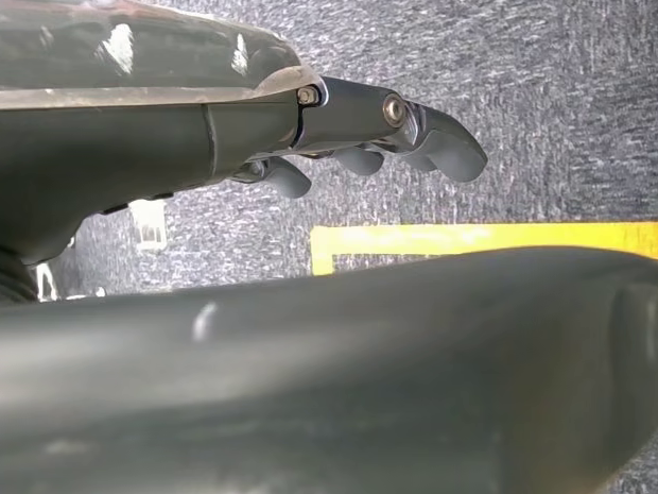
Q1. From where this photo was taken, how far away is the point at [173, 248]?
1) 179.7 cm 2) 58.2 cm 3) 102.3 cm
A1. 3) 102.3 cm

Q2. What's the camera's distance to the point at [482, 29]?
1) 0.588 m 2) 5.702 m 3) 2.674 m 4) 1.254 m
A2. 1) 0.588 m

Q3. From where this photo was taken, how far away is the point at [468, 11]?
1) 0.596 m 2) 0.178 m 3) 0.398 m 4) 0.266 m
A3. 1) 0.596 m

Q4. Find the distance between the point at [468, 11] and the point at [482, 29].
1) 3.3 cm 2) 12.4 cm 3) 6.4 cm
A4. 1) 3.3 cm

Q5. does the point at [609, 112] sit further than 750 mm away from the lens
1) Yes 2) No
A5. 2) No

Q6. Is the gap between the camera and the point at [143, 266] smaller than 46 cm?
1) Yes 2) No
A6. 2) No

